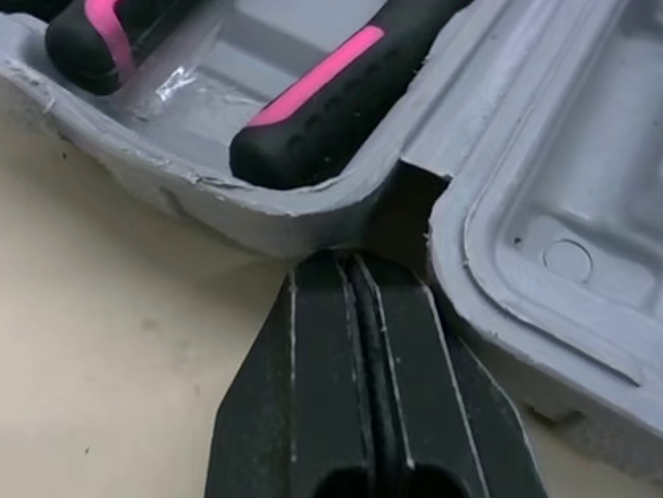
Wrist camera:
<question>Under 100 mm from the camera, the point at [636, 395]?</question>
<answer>yep</answer>
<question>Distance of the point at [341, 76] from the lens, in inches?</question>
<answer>4</answer>
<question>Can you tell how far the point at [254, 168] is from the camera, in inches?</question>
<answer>3</answer>
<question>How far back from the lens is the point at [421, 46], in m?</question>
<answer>0.10</answer>
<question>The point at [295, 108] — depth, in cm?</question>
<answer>9</answer>
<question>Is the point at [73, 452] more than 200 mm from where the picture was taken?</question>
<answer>nope</answer>
